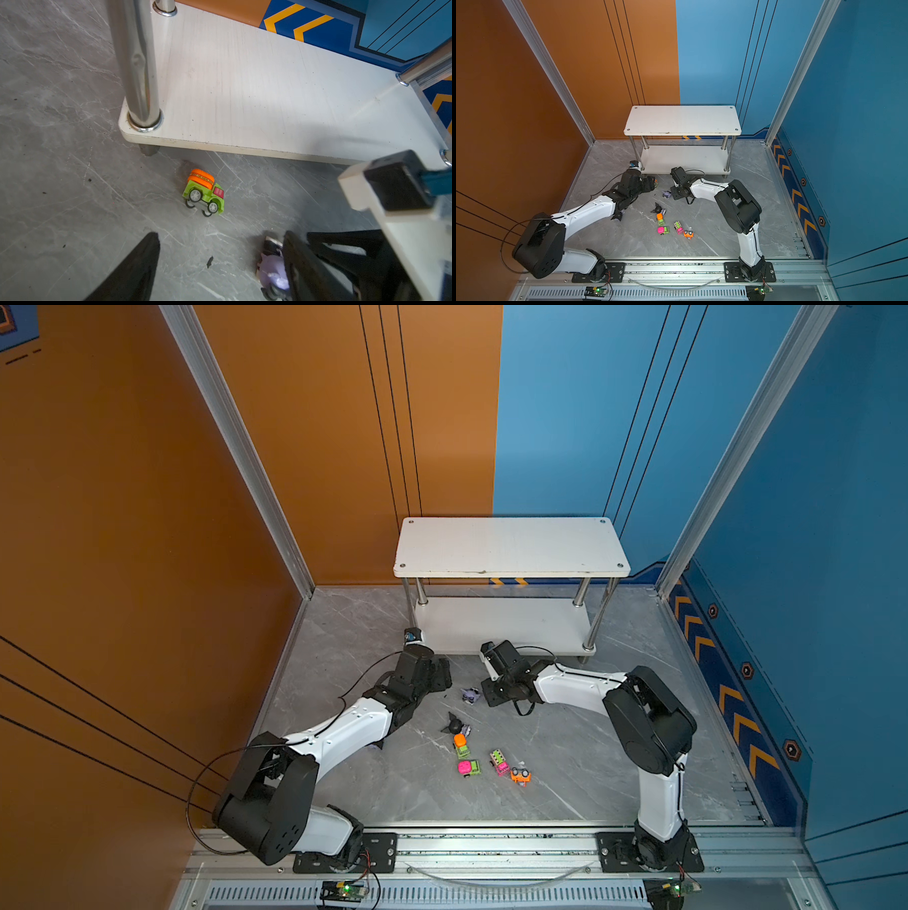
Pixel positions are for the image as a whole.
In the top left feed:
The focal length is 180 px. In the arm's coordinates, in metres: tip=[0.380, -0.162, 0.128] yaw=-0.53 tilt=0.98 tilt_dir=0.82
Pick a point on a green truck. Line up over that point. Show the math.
Green truck: at (204, 192)
Spot straight below the gripper: (187, 241)
Error right in the image ≈ 0.011 m
Error up in the image ≈ 0.045 m
Image right, in the arm's axes = (cos(yaw), sin(yaw)) = (cos(-0.53), sin(-0.53)) = (0.863, -0.506)
Image up, in the arm's axes = (-sin(yaw), cos(yaw)) = (0.506, 0.863)
Move = error right · image right + error up · image up = 0.011 · (0.863, -0.506) + 0.045 · (0.506, 0.863) = (0.032, 0.033) m
New position = tip + move = (0.380, -0.162) + (0.032, 0.033) = (0.412, -0.129) m
Length of the move = √(0.032² + 0.033²) = 0.046 m
Lined up to begin with (within 0.02 m)? 0.046 ≥ 0.02, so no
